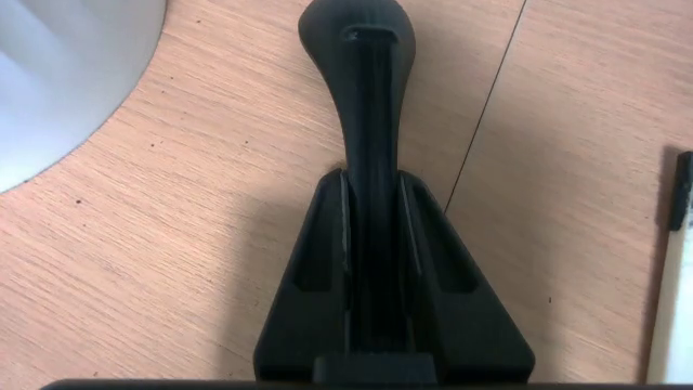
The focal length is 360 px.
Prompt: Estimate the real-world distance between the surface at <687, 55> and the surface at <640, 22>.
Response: 2.5 centimetres

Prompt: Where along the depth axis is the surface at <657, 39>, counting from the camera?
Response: 16.1 centimetres

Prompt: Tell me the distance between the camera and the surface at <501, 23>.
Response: 17.0 centimetres

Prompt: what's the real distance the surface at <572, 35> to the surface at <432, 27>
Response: 6.4 centimetres

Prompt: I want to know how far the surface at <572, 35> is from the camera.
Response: 16.4 centimetres

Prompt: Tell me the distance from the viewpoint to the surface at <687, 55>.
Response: 15.8 centimetres

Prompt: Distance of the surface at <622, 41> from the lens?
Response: 16.0 centimetres

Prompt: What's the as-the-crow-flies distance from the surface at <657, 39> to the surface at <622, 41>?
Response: 1.6 centimetres

